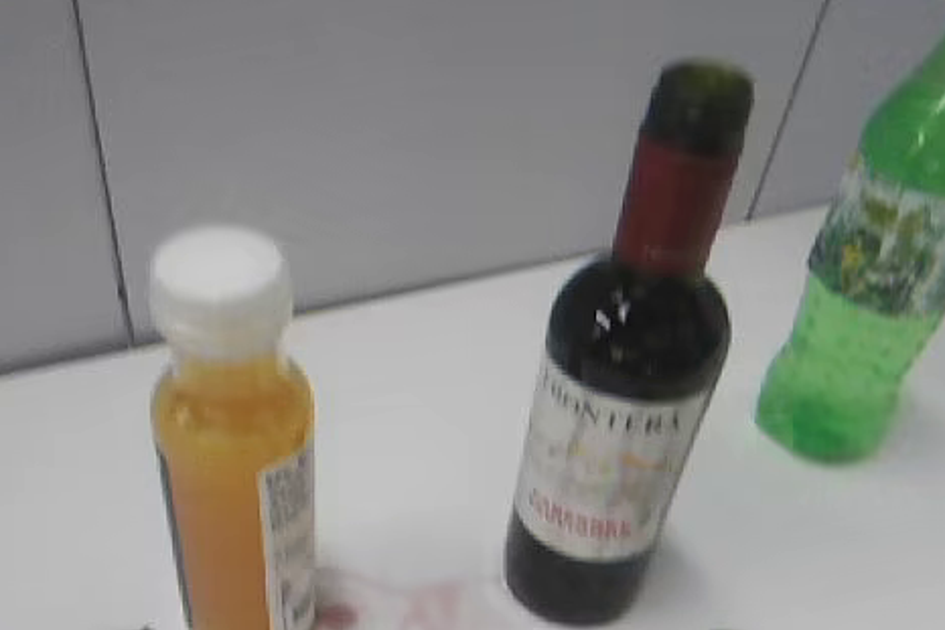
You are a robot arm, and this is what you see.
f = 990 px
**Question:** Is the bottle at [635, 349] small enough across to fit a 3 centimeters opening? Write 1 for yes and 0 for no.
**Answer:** 0

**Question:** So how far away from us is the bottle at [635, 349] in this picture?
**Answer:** 30.9 centimeters

